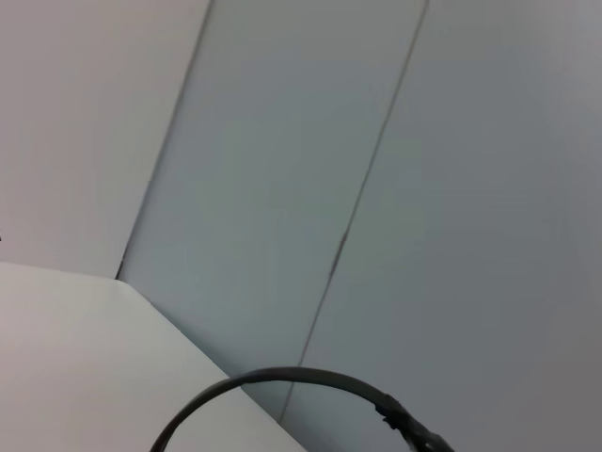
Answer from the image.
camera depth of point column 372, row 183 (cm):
57.5
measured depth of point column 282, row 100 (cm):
68.3
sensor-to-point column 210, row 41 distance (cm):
79.8
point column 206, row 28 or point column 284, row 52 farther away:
point column 206, row 28
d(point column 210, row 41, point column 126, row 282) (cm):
37.0
